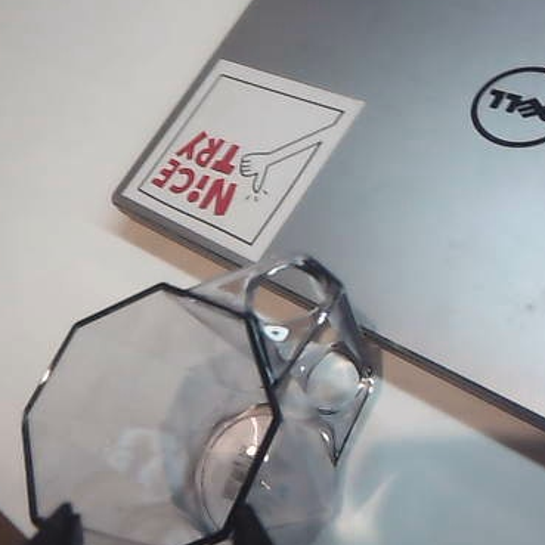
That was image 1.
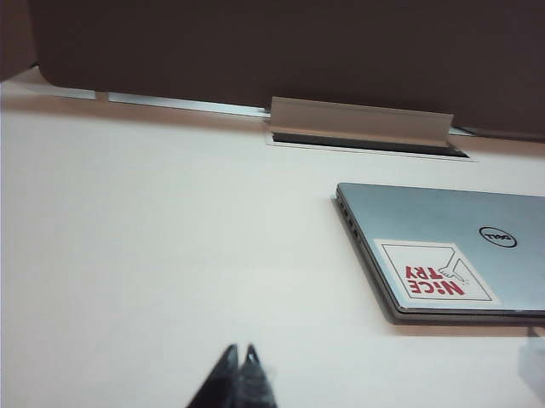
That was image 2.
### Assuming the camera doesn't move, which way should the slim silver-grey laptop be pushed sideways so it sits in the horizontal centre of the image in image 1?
left

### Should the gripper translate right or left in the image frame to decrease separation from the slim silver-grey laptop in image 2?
right

